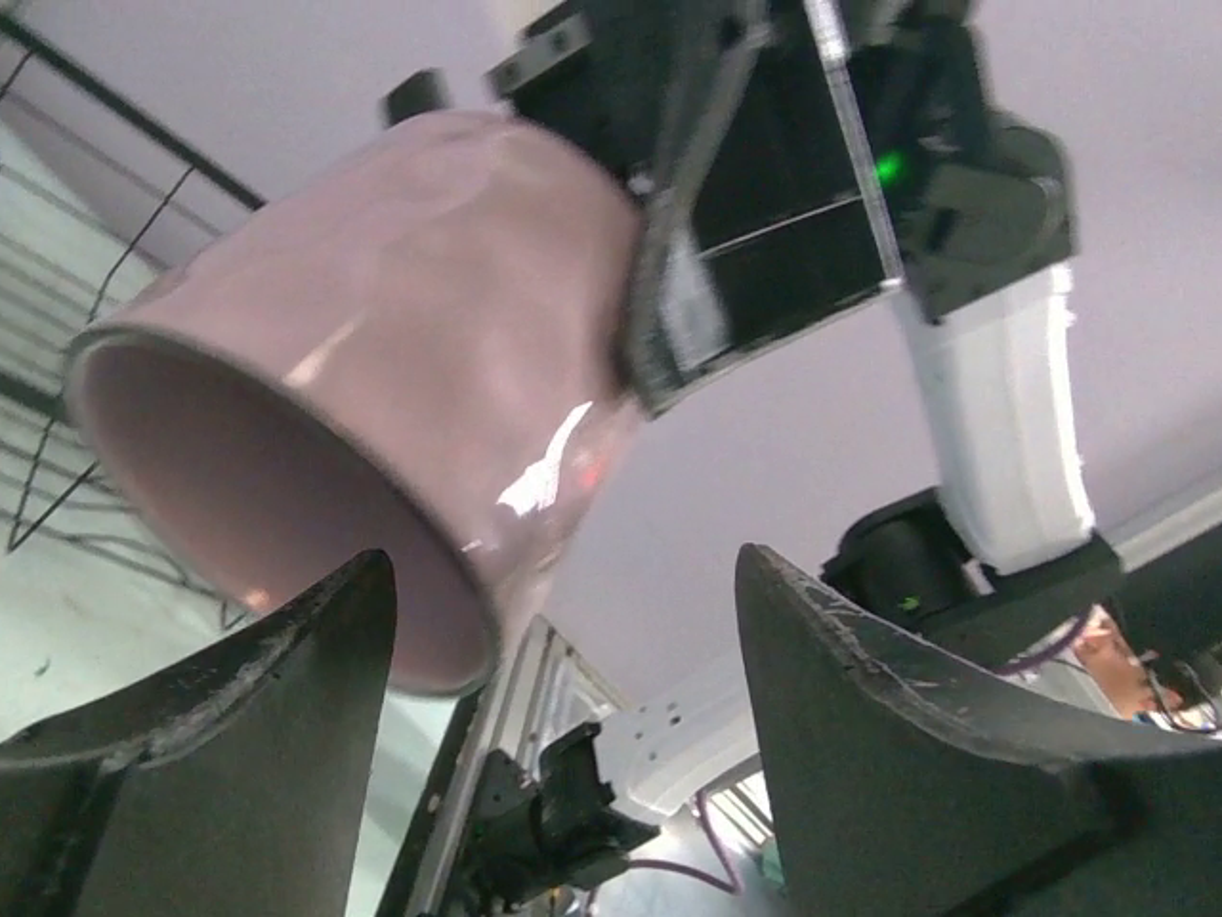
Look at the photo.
**Question:** How long is the pink cup seen at (350, 392) please (centimeters)? Roughly is fine.
**Answer:** Around 10 centimetres

**Question:** I'm wondering whether the pink cup seen at (350, 392) is less wide than 20 centimetres. Answer yes or no.
**Answer:** Yes

**Question:** How far away does the pink cup seen at (350, 392) sit from the point where this was shot (centimeters)? Roughly is fine.
**Answer:** Around 11 centimetres

